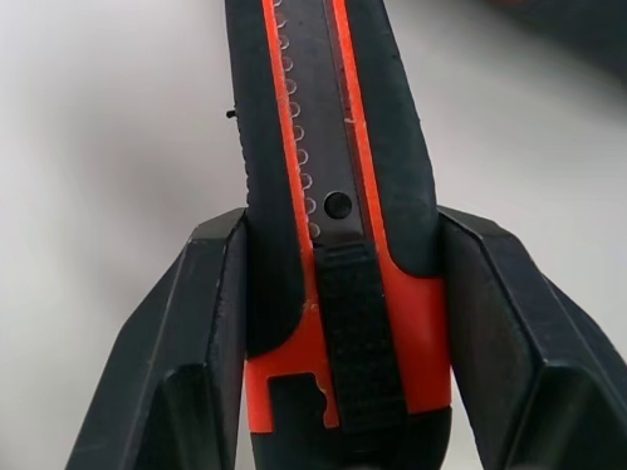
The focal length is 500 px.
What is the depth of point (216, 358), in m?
0.062
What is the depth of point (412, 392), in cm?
8.1
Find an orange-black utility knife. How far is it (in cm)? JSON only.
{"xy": [347, 365], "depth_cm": 8.2}
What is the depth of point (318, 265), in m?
0.085
